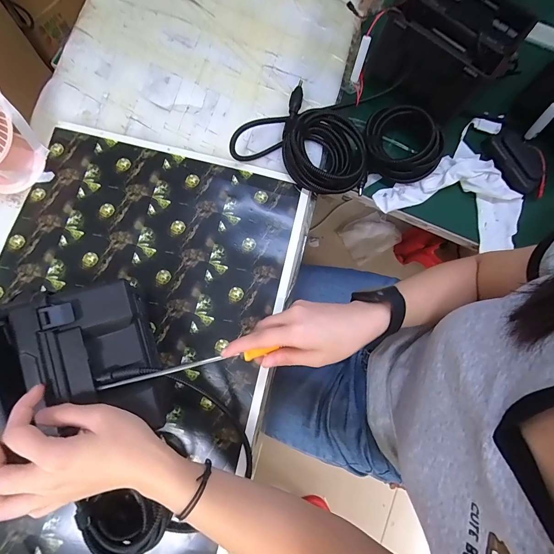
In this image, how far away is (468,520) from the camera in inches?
8.55

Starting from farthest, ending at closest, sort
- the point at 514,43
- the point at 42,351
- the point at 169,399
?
the point at 514,43 > the point at 169,399 > the point at 42,351

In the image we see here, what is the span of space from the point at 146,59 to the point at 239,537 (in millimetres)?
641

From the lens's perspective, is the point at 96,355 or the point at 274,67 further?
the point at 274,67

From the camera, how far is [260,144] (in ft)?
1.502

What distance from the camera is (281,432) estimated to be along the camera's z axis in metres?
0.547

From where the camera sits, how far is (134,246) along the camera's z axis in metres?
0.423

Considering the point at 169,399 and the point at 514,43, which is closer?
the point at 169,399

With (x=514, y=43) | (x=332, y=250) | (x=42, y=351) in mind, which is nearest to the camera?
(x=42, y=351)

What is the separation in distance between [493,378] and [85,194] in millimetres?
522

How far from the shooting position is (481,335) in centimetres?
27.0

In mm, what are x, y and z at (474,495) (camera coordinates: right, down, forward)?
(142, 156, 217)

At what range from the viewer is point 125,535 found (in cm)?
33.5

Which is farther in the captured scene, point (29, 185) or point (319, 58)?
point (319, 58)

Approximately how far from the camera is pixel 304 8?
0.502m

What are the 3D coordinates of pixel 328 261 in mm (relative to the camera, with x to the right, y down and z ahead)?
(194, -60, 1143)

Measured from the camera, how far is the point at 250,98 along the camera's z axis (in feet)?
1.553

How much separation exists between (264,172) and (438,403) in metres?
0.362

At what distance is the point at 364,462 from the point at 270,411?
0.176m

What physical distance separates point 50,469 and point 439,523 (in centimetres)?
30.3

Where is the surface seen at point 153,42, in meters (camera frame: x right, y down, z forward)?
(-0.195, -0.370, 0.478)

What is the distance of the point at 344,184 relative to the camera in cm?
42.5

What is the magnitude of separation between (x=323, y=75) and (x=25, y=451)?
0.579 metres
